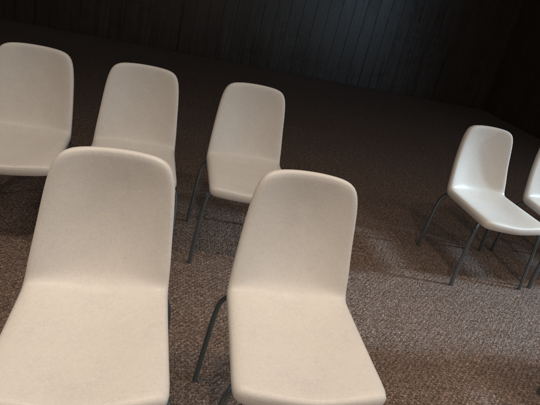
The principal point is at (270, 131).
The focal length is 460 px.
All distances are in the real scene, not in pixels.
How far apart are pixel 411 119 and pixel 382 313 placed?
4716mm

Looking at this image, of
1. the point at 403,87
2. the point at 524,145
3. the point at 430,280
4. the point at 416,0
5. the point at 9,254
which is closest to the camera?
the point at 9,254

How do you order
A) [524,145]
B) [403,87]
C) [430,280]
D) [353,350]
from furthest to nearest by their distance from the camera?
[403,87], [524,145], [430,280], [353,350]

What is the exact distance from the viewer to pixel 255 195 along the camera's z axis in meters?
1.56

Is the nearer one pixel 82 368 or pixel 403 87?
pixel 82 368

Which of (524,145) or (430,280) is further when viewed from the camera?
(524,145)

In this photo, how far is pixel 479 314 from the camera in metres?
2.59

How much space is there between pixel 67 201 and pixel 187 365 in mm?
871

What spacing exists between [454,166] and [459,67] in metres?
6.09

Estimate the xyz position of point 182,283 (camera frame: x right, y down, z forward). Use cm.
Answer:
(-43, 75, 227)

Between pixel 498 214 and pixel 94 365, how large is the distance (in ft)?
8.09

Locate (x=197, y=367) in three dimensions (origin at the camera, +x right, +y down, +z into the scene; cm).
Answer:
(-27, 89, 174)

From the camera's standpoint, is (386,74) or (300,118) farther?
(386,74)

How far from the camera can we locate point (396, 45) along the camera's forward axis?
319 inches

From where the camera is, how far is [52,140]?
2.37m

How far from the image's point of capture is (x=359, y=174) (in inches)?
165

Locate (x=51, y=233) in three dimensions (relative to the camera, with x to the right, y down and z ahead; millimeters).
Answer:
(-668, 313, 1415)

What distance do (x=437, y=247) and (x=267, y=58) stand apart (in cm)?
516

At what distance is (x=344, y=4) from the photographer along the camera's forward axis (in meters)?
7.70

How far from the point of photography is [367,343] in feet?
7.13

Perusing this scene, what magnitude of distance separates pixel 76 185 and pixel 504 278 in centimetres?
278

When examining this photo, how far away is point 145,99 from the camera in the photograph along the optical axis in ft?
8.40

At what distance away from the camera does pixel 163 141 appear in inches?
102
